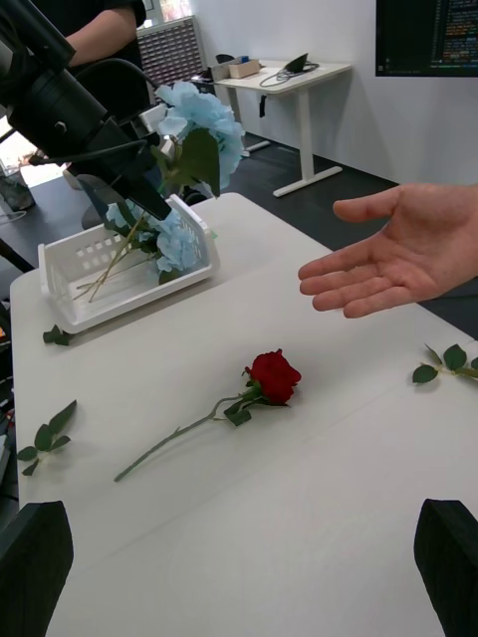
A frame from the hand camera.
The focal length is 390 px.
Question: Ranking the objects by how close they appear to the image's bottom edge, closest first, does the blue flower near [186, 109] rank above the red flower near [276, 379]?
Answer: No.

Question: For someone facing the camera, would it be right to tell them the red flower near [276, 379] is on their left compared to the blue flower near [186, 109]?
Answer: Yes.

Question: If paint floods the photo upward from the bottom, does the blue flower near [186, 109] stay clear of it longer than the red flower near [276, 379]?
Answer: Yes.

Question: Starting above the blue flower near [186, 109], does the gripper need to move left in the image to reach the red flower near [276, 379]?
Answer: No.

